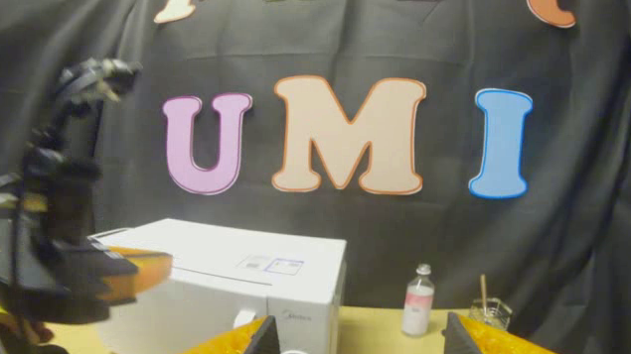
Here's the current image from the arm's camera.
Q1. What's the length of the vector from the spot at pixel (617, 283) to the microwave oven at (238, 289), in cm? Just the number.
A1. 93.6

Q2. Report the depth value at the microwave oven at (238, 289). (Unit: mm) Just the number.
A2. 375

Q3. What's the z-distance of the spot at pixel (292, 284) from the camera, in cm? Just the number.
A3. 38.8

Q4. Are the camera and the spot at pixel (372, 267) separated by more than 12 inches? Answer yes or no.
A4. Yes

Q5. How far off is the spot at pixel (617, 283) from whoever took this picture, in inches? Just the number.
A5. 20.5

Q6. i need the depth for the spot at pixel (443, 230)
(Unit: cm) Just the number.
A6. 73.4

